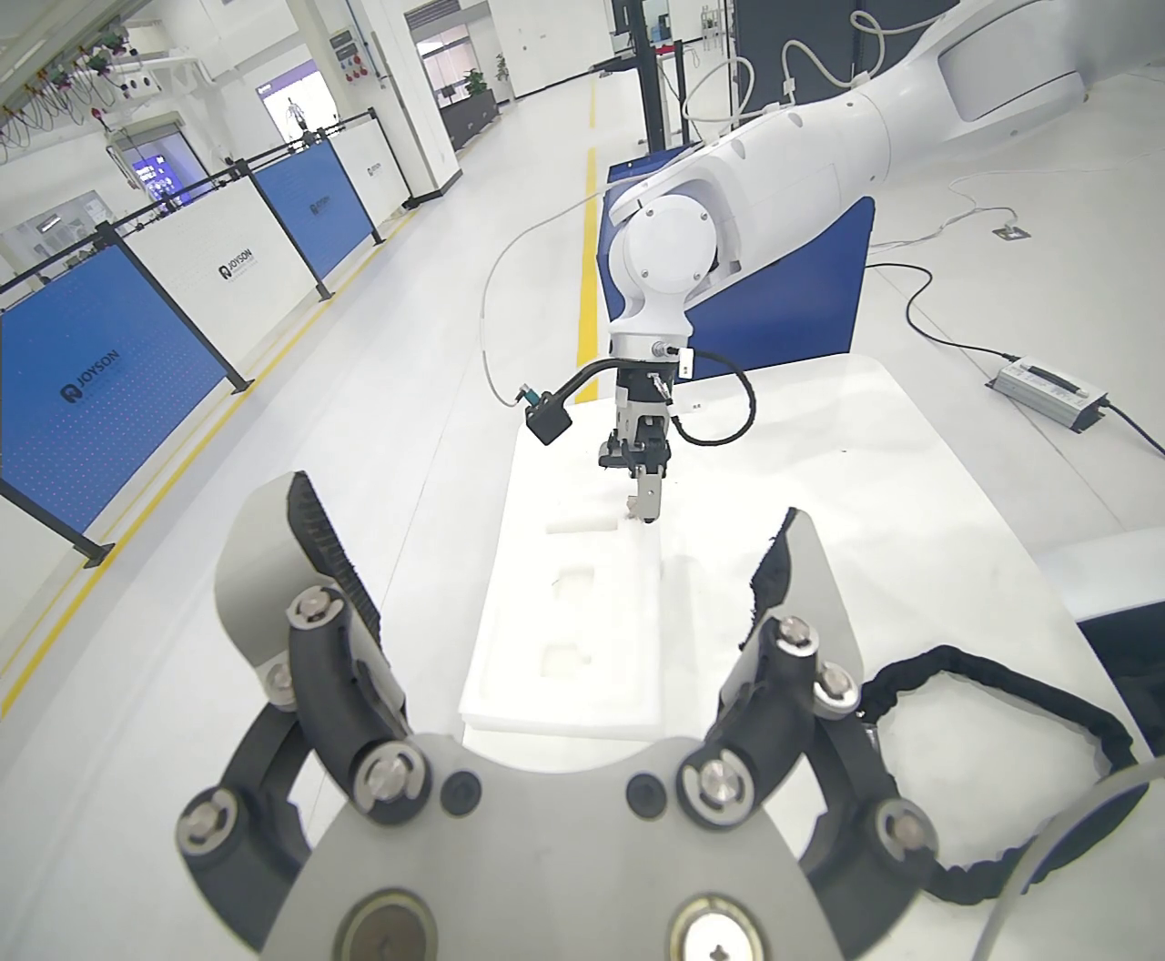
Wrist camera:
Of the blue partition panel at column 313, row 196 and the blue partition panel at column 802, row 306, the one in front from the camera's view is the blue partition panel at column 802, row 306.
